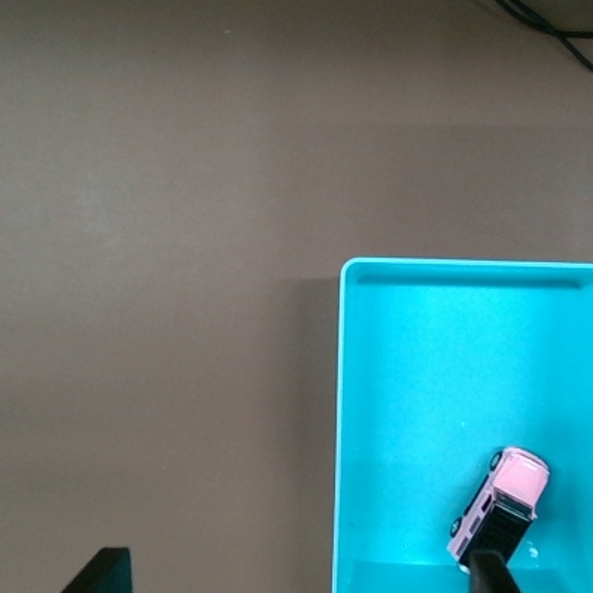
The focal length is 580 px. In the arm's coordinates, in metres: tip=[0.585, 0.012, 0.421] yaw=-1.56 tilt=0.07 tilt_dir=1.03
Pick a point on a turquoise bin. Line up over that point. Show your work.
Turquoise bin: pixel (468, 359)
Spot straight below the gripper: (355, 382)
Gap right in the image ≈ 0.112 m
Gap up in the image ≈ 0.020 m
Image right, in the arm's axes = (cos(yaw), sin(yaw)) = (cos(-1.56), sin(-1.56)) = (0.011, -1.000)
Image up, in the arm's axes = (-sin(yaw), cos(yaw)) = (1.000, 0.011)
Move = gap right · image right + gap up · image up = 0.112 · (0.011, -1.000) + 0.020 · (1.000, 0.011) = (0.021, -0.112) m
New position = tip + move = (0.585, 0.012) + (0.021, -0.112) = (0.606, -0.100) m
Distance to move = √(0.021² + (-0.112)²) = 0.114 m
Lined up to begin with (within 0.02 m)? 0.114 ≥ 0.02, so no
